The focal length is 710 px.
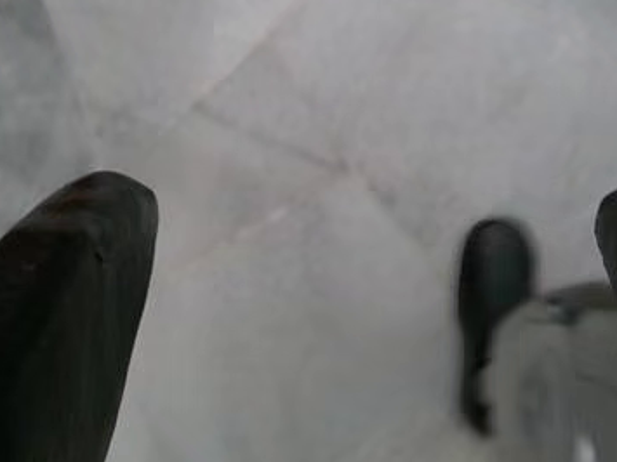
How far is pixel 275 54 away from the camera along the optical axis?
0.621 meters

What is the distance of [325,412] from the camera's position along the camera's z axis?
2.149ft

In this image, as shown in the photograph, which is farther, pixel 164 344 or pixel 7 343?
pixel 164 344

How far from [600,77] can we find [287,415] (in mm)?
414

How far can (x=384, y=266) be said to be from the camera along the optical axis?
63.6cm

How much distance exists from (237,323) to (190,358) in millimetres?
54

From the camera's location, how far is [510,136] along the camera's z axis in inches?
24.22

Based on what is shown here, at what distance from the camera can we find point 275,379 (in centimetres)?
65.5

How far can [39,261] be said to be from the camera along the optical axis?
0.072 meters

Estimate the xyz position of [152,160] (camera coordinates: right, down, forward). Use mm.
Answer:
(-142, -65, 642)

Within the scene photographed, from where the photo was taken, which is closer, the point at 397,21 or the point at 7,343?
the point at 7,343

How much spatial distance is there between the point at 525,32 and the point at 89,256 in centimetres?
59.8

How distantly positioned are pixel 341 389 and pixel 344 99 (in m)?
0.261

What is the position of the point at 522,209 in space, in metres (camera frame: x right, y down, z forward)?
(0.190, -0.020, 0.622)

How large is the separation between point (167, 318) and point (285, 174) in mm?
170

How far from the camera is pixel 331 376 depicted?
65.0 centimetres

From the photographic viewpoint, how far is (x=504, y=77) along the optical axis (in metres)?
0.610

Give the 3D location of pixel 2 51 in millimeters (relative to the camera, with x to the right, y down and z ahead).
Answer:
(-279, -164, 636)

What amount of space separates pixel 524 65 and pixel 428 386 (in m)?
0.300

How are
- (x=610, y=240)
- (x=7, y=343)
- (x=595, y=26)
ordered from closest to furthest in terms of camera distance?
(x=7, y=343)
(x=610, y=240)
(x=595, y=26)

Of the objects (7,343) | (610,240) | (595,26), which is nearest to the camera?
(7,343)

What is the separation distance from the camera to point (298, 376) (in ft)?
2.141

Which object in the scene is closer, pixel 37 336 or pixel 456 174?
pixel 37 336
